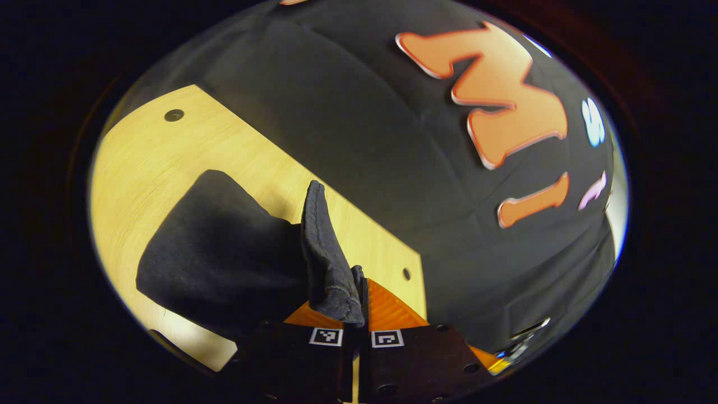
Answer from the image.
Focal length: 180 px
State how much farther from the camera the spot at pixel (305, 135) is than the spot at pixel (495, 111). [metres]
0.188m
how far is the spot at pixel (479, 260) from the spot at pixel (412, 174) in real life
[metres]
0.544m
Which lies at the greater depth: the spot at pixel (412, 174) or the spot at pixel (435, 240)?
the spot at pixel (435, 240)
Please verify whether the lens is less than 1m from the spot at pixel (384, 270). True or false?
true
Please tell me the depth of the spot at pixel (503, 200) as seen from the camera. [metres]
0.401m
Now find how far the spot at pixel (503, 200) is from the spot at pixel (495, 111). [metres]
0.298m
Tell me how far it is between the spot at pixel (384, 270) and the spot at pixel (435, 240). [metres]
0.244m
